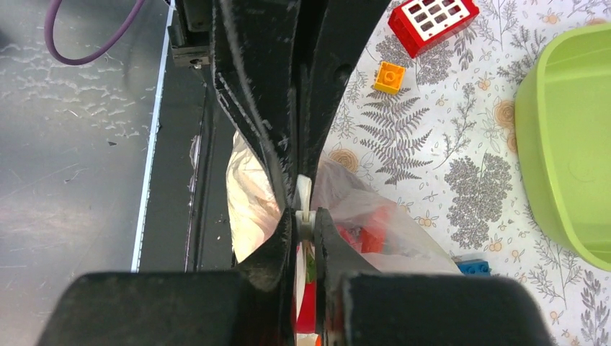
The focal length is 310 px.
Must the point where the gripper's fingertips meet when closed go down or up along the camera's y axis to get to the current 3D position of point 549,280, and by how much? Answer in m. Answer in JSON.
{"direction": "down", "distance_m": 0.115}

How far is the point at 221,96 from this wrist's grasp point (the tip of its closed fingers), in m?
0.073

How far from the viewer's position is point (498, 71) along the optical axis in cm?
42.8

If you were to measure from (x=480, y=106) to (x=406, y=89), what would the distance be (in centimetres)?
10.3

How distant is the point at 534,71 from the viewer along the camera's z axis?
1.149 ft

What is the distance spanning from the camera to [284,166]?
0.133 m

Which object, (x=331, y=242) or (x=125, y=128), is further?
(x=125, y=128)

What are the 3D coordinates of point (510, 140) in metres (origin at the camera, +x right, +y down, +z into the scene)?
(0.273, -0.049, 0.417)

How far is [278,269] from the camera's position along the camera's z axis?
78mm

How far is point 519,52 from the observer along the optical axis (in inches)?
16.98

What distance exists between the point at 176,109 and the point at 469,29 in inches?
16.59

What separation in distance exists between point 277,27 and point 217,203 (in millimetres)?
346

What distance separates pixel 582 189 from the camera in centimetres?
40.8

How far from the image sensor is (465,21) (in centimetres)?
40.1

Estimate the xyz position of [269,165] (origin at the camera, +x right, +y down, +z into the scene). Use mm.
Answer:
(-18, -5, 142)

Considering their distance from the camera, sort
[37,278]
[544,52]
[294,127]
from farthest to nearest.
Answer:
[37,278], [544,52], [294,127]

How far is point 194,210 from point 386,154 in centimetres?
26.3

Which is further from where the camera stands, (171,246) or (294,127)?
(171,246)

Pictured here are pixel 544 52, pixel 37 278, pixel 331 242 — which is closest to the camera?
pixel 331 242

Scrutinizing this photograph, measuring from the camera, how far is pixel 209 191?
40.6 centimetres

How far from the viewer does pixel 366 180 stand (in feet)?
1.347

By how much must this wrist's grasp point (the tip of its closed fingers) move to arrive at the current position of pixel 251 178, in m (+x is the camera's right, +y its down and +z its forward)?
(-0.034, -0.017, 0.045)

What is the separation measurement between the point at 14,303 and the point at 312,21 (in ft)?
1.704

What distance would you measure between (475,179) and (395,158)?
10.9 cm

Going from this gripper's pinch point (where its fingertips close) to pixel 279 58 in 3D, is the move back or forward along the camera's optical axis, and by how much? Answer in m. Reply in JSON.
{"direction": "back", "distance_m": 0.053}

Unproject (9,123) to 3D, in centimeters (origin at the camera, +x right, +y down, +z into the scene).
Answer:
(-40.4, -7.1, 41.7)

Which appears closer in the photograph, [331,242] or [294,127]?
[331,242]
